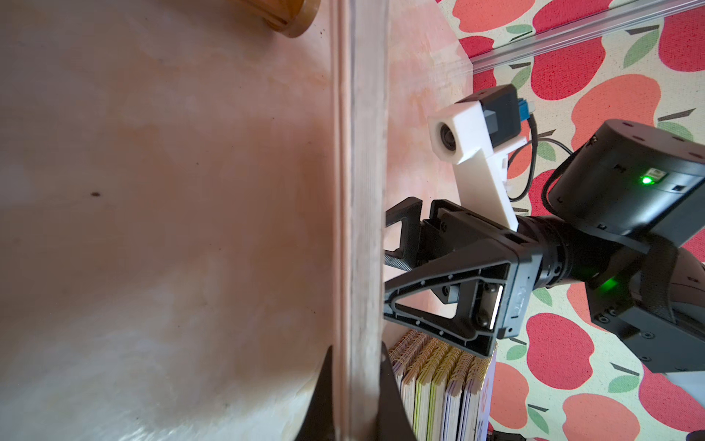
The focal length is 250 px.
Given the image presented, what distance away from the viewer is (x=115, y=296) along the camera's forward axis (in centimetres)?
9.7

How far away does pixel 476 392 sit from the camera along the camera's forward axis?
0.706 feet

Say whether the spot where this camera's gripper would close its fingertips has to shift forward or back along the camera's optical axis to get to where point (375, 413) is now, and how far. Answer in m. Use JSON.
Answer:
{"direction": "back", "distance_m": 0.034}

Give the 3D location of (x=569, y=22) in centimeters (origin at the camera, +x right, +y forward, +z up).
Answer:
(48.5, 53.7, 39.6)

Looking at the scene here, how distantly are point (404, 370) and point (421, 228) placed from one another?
136 millimetres

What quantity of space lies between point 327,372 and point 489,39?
750 mm

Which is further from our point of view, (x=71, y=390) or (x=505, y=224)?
(x=505, y=224)

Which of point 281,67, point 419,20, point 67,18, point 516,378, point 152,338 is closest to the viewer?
point 67,18

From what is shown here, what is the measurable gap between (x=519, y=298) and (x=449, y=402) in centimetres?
13.6

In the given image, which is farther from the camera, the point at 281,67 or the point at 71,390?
the point at 281,67

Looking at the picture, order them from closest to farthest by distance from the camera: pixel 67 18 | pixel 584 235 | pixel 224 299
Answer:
pixel 67 18
pixel 224 299
pixel 584 235

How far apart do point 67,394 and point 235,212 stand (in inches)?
3.41

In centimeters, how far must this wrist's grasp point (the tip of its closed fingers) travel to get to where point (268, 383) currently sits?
9.3

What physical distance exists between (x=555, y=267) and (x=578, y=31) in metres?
0.652

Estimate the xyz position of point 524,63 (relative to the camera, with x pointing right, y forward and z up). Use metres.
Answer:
(0.443, 0.616, 0.358)

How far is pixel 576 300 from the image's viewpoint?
0.596 m

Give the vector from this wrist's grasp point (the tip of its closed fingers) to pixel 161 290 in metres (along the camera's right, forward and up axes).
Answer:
(-0.083, 0.014, 0.019)

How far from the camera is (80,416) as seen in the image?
0.297 feet

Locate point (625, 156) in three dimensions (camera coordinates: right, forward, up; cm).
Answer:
(16.9, 15.0, 3.4)

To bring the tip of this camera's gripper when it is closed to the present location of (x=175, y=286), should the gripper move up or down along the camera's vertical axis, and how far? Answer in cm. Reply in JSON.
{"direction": "up", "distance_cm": 2.0}

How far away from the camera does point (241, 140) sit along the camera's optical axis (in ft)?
0.446

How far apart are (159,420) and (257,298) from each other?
0.062m

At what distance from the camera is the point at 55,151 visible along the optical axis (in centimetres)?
8.4

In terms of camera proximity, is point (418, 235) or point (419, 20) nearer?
point (418, 235)

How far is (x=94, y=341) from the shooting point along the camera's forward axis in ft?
0.306

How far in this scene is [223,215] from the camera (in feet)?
0.425

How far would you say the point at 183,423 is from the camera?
0.118 metres
